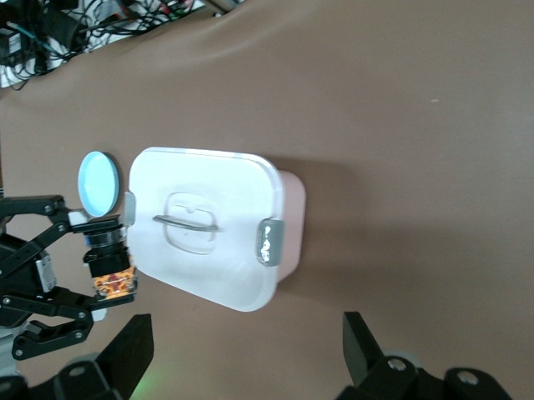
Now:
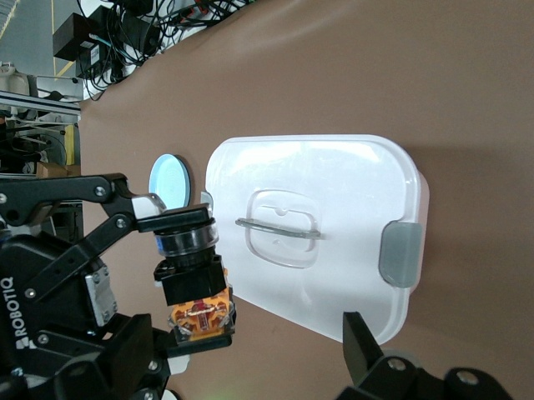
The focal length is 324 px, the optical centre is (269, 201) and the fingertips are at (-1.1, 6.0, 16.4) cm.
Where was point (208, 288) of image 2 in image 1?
[119, 267]
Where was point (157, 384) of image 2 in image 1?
[84, 327]
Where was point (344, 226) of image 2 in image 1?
[233, 222]
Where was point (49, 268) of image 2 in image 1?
[12, 256]
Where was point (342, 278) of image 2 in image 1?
[232, 261]
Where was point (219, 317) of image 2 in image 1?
[125, 284]
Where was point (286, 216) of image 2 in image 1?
[194, 213]
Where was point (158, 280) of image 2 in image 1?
[86, 262]
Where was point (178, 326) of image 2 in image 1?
[98, 290]
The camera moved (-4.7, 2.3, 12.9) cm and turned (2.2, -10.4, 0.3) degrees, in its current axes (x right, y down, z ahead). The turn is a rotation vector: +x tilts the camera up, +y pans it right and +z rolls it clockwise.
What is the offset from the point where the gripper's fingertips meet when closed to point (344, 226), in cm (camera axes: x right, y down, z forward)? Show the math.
Match in image 1: (233, 222)
Lens distortion: small
With the camera's turn undone = (233, 222) rotated by (-2.2, 10.4, -0.3) degrees = (292, 235)
Shift in x = 292 − 344 = -52 px
Pixels from centre = 292 − 269 = 23 px
Depth = (focal length × move right − pixels from centre × move ahead) / shift = (324 × (-4.7) − 23 × 12.9) / (-52) = (-1522.8 − 296.7) / (-52) = -1819.5 / (-52) = 35.0 cm
Right of the camera = (x − centre x) × depth / focal length = (344 − 269) × 35.0 / 324 = 8.1 cm
Down from the camera = (y − centre y) × depth / focal length = (226 − 201) × 35.0 / 324 = 2.7 cm
From the fingertips = (right, down, depth) − fingertips = (8.1, 2.7, 35.0) − (-1.1, 6.0, 16.4) = (9.2, -3.3, 18.6) cm
Would closing now pinch that exact spot? no
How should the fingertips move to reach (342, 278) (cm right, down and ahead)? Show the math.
Match in image 1: (232, 261)
Lens distortion: small
With the camera's turn undone = (232, 261) rotated by (-2.2, 10.4, -0.3) degrees = (291, 274)
Shift in x = 291 − 342 = -51 px
Pixels from centre = 291 − 269 = 22 px
Depth = (focal length × move right − pixels from centre × move ahead) / shift = (324 × (-4.7) − 22 × 12.9) / (-51) = (-1522.8 − 283.8) / (-51) = -1806.6 / (-51) = 35.4 cm
Right of the camera = (x − centre x) × depth / focal length = (342 − 269) × 35.4 / 324 = 8.0 cm
Down from the camera = (y − centre y) × depth / focal length = (278 − 201) × 35.4 / 324 = 8.4 cm
From the fingertips = (right, down, depth) − fingertips = (8.0, 8.4, 35.4) − (-1.1, 6.0, 16.4) = (9.1, 2.4, 19.0) cm
Would closing now pinch that exact spot? no
